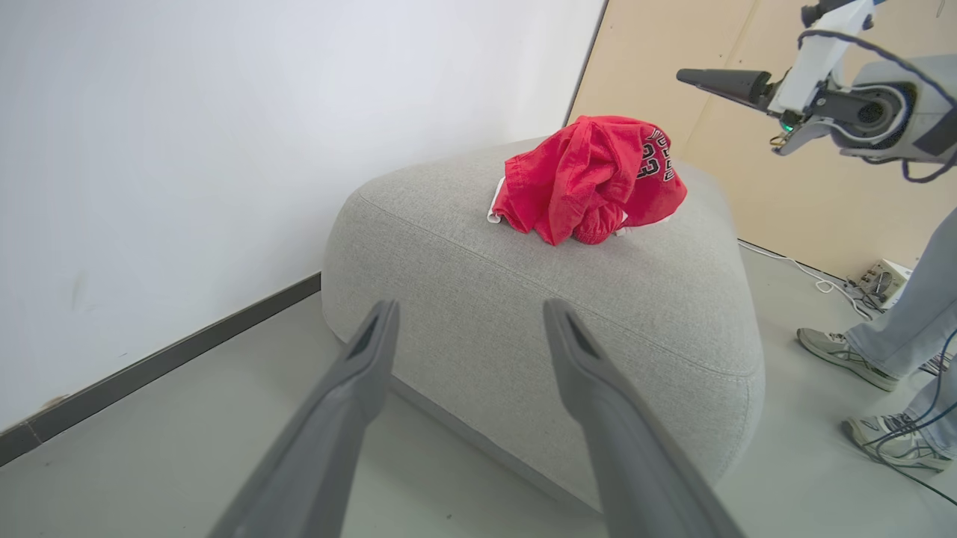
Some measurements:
From the lens, the grey seat is about 0.38 m away.
A ruler laid along the red garment would read about 0.19 m.
For the red garment, the width is 0.13 m.
The Euclidean distance from the grey seat seen at <653, 285> to the shoe seen at <828, 346> measures 1.05 m.
The shoe seen at <828, 346> appears at a camera distance of 1.00 m.
